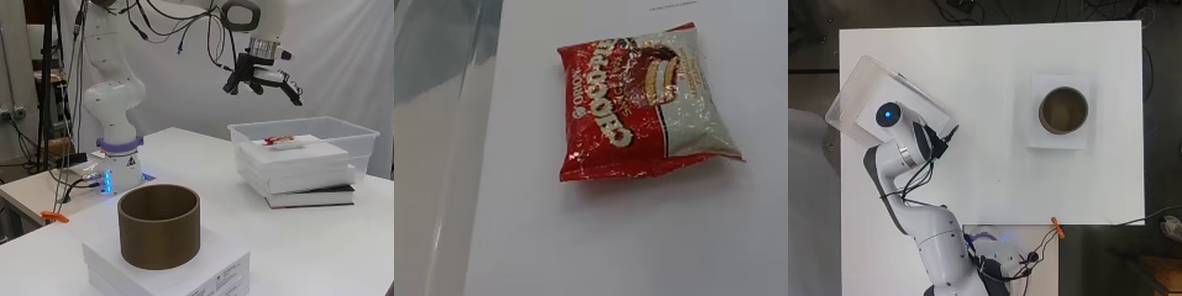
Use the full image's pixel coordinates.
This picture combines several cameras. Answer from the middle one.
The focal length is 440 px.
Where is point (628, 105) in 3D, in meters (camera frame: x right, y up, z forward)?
(0.020, 0.023, 0.236)

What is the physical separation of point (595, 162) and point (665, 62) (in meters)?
0.079

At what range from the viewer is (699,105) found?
233mm

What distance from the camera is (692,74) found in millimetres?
251

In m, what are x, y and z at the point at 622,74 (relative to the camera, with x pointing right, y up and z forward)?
(0.018, 0.043, 0.253)

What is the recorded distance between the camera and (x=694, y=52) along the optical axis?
26.9 cm

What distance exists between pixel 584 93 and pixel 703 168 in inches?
3.08

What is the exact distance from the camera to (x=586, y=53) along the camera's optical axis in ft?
0.894

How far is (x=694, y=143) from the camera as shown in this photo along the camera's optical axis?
0.724ft

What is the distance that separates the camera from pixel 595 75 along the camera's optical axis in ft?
0.842

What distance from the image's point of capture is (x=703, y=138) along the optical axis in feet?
0.723

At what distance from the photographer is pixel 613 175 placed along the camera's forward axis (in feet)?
0.723

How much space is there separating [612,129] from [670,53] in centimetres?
6.9
